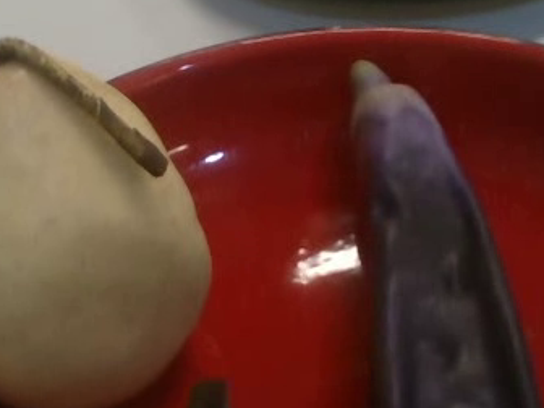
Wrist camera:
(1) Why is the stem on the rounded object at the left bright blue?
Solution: It is not blue; it is brown.
(2) How far away from the viewer does the eggplant at [441, 347] sit?
Solution: 21.2 cm.
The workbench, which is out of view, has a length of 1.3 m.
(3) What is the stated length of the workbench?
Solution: 1.3 m
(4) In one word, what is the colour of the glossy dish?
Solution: Red
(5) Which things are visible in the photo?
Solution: A pale rounded object with a brown stem and a long purple object resembling an eggplant are visible on a glossy red dish, with part of a dark object at the top edge.
(6) Measure the eggplant at [441, 347] to pixel [13, 391], straight line.
Solution: 9.5 cm.
(7) Check: pixel [217, 144] nearer than 50 cm to camera?
Solution: Yes.
